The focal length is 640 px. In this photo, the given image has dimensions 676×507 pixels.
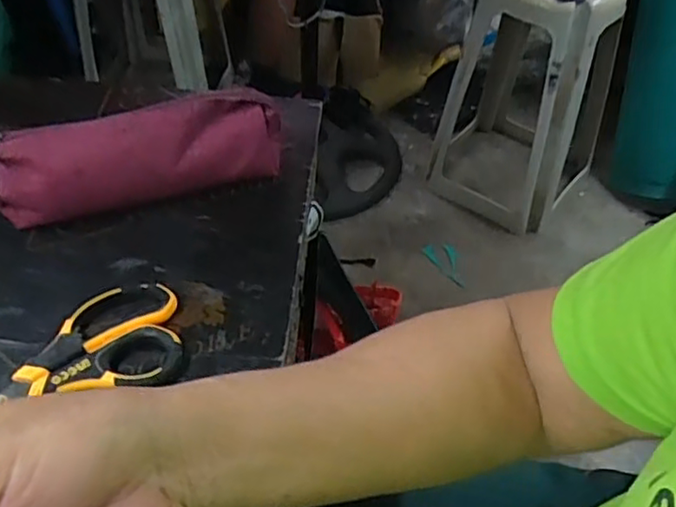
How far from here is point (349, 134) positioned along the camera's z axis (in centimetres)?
176.5

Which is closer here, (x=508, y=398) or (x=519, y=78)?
(x=508, y=398)

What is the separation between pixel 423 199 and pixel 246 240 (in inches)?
45.40

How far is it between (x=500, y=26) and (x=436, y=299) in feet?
2.52

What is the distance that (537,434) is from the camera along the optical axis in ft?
1.09

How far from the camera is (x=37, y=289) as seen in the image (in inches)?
18.65

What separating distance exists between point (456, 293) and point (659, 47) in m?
0.66

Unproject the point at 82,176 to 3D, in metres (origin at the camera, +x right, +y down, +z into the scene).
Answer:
(-0.194, -0.058, 0.495)

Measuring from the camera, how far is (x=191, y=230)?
1.700 ft

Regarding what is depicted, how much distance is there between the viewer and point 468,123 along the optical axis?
5.831ft

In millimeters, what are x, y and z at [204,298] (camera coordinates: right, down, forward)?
(-97, 33, 473)

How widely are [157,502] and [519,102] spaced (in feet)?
5.79

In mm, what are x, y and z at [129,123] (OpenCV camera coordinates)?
(-162, -101, 508)

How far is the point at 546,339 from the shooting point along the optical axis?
0.32m

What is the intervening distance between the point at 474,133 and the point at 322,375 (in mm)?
1580

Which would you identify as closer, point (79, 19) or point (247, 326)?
point (247, 326)

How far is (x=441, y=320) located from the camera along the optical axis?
33.8cm

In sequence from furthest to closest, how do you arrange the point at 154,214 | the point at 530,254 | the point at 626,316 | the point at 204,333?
the point at 530,254
the point at 154,214
the point at 204,333
the point at 626,316

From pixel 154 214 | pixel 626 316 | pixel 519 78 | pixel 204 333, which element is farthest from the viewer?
pixel 519 78

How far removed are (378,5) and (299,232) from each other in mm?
1885

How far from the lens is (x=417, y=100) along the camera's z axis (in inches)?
73.81

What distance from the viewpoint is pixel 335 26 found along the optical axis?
192.9 cm

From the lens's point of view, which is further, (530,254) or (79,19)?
(79,19)
